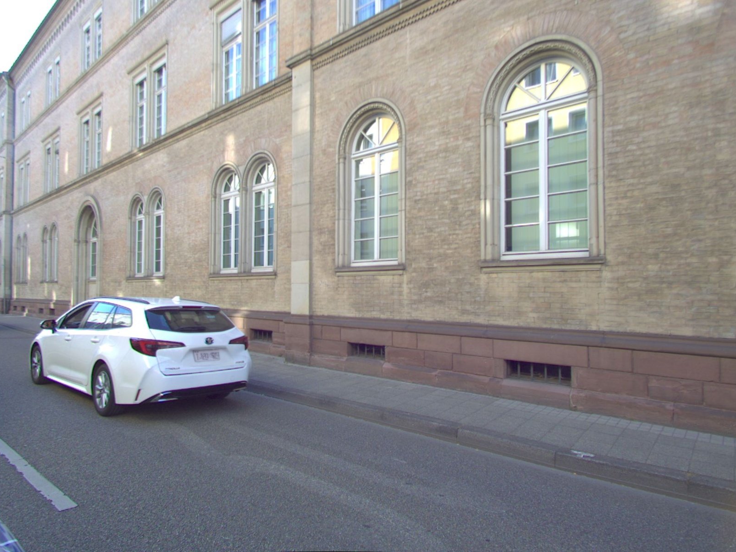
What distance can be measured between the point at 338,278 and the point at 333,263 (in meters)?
0.29

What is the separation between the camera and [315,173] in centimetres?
881

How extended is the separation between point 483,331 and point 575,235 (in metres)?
1.80

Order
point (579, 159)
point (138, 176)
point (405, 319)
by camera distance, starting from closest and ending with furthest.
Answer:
1. point (579, 159)
2. point (405, 319)
3. point (138, 176)

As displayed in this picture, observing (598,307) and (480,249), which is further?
(480,249)

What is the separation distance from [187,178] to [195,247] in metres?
2.03

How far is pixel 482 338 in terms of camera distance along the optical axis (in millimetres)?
6502

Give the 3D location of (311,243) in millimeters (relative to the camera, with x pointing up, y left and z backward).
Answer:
(609, 1107, -8802)

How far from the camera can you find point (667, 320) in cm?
524

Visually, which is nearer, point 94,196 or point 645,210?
point 645,210

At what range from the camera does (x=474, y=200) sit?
6706mm

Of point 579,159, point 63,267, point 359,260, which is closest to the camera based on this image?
point 579,159

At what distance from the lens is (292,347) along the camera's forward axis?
29.1 feet

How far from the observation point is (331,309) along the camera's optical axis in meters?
8.47

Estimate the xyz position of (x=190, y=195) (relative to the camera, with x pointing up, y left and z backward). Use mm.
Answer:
(2186, 4980, -12514)

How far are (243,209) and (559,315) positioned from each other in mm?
7600

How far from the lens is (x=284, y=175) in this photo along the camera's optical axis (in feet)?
32.5

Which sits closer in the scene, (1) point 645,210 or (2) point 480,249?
(1) point 645,210

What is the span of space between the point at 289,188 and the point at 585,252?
6.02 metres

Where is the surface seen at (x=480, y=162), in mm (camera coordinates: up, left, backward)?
(1579, -1588, -6681)

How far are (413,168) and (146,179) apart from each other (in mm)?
10505

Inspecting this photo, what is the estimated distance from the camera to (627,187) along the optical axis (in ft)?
17.9

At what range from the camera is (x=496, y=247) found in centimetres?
655
